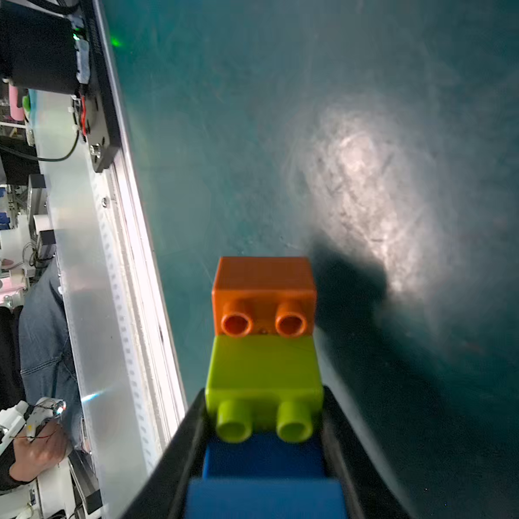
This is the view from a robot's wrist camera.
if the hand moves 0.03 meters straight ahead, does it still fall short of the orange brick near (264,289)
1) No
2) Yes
1)
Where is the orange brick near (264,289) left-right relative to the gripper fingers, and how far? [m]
Left 0.002 meters
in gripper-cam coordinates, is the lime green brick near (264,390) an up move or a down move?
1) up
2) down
1)
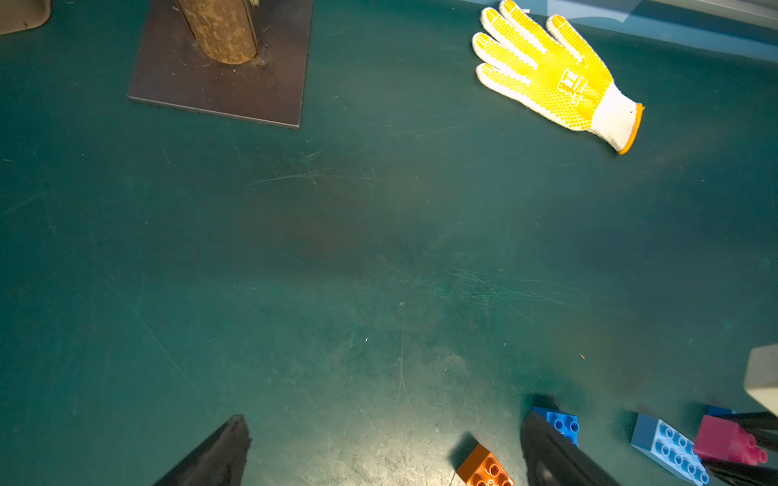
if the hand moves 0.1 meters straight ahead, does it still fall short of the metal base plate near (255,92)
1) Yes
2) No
1)
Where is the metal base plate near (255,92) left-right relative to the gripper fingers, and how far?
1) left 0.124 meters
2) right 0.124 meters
1)
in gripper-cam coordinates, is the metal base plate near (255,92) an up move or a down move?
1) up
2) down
1)
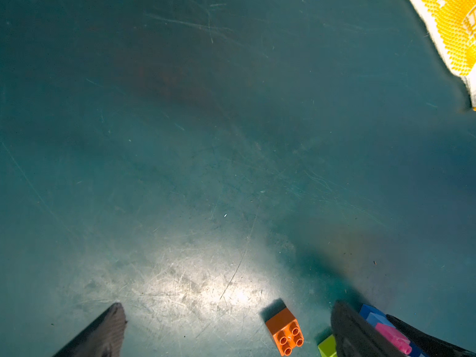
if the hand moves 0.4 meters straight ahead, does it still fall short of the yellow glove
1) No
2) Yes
1)
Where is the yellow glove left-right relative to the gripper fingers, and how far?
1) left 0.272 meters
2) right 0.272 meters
2)
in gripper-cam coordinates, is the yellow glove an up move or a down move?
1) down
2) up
2)
